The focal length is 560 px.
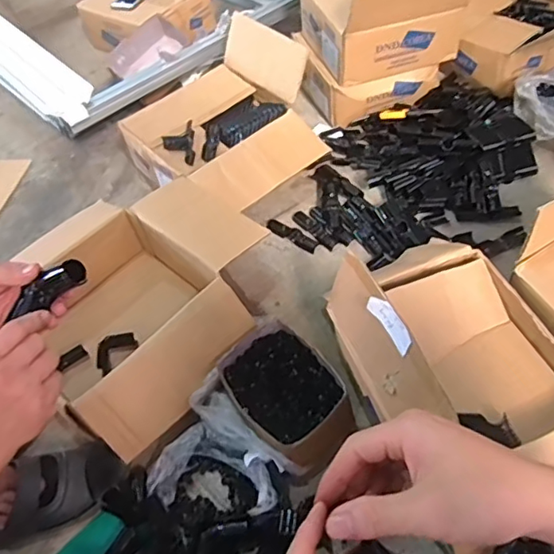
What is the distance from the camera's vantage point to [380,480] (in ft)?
1.300

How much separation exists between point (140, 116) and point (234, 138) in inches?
9.12

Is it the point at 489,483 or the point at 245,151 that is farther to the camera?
the point at 245,151

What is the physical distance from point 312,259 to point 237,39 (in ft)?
1.915

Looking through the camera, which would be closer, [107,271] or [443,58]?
[107,271]

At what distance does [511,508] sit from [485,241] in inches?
33.06

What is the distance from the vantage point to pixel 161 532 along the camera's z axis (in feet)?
2.748

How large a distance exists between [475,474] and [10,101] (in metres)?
1.637

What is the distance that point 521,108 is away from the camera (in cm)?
120.7

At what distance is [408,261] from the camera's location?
1.000 metres

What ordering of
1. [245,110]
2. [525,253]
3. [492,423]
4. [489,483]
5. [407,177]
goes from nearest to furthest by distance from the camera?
1. [489,483]
2. [492,423]
3. [525,253]
4. [407,177]
5. [245,110]

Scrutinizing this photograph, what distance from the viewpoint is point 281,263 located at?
1.143 metres

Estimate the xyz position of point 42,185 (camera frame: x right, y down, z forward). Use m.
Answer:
(-0.571, -0.228, 1.382)

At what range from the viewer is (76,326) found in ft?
3.602

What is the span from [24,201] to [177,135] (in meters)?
0.434

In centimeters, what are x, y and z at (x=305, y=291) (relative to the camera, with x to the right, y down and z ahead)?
(5.7, 2.7, 109.4)

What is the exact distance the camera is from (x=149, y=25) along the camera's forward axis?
1.450 meters

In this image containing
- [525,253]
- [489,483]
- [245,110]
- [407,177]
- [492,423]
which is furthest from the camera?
[245,110]

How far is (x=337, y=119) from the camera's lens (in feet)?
4.413

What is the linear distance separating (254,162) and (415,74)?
0.465 metres

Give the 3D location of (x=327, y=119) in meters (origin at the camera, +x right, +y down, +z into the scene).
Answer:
(0.130, -0.402, 1.390)

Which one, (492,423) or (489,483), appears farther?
(492,423)

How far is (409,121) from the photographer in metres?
1.248
